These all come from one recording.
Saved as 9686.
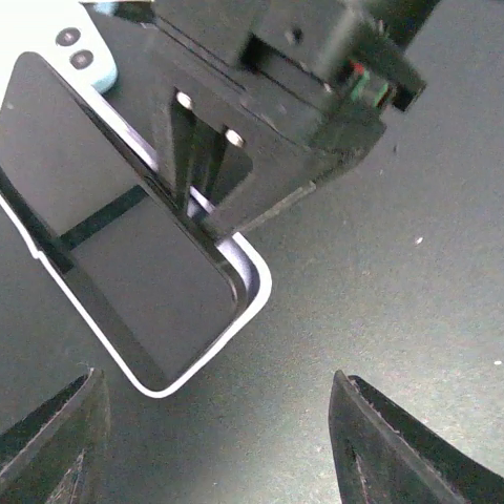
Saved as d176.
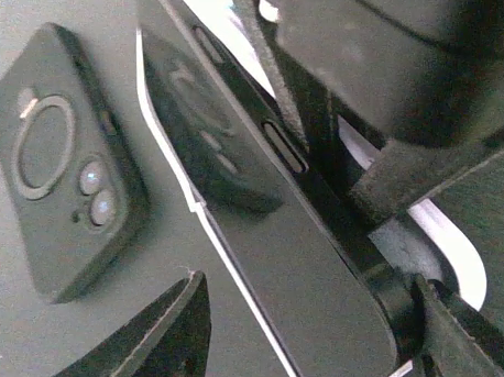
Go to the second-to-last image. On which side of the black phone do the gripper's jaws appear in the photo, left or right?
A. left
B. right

B

